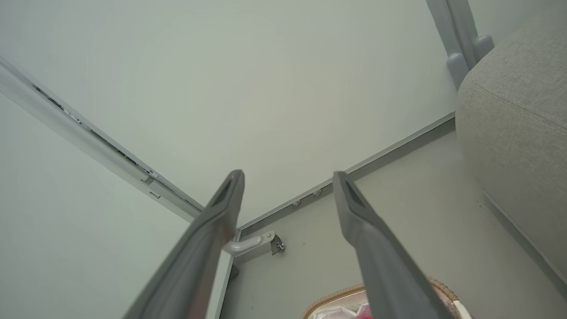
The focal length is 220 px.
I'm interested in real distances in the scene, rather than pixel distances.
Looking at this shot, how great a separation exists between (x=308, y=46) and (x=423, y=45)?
0.261 metres

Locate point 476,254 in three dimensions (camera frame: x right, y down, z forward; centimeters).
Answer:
(36.0, 17.8, 40.5)

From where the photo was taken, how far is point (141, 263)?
0.569m

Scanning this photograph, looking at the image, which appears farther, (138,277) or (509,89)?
(138,277)

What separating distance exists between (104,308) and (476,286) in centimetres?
75.0

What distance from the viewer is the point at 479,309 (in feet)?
1.154

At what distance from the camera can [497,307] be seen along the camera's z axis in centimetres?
33.8

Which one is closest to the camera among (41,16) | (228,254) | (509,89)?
(509,89)

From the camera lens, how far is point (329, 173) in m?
0.730

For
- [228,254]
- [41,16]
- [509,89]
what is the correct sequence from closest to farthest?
[509,89]
[41,16]
[228,254]

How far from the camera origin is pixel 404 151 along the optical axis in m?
0.692

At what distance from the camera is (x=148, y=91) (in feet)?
1.931

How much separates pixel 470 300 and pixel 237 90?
65.1cm

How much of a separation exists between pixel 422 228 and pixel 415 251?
58 millimetres

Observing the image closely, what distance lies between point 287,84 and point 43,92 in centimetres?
66.5

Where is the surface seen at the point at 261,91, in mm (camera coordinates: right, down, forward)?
(-58, -181, 585)

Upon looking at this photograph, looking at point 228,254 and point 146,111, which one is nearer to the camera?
point 146,111

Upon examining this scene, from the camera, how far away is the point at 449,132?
0.626m

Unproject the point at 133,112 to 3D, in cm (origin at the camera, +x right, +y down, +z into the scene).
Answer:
(-43.2, -13.7, 62.3)

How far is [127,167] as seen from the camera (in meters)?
0.677

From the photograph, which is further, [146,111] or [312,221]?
[312,221]

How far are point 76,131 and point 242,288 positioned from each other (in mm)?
705

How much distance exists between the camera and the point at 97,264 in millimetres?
498
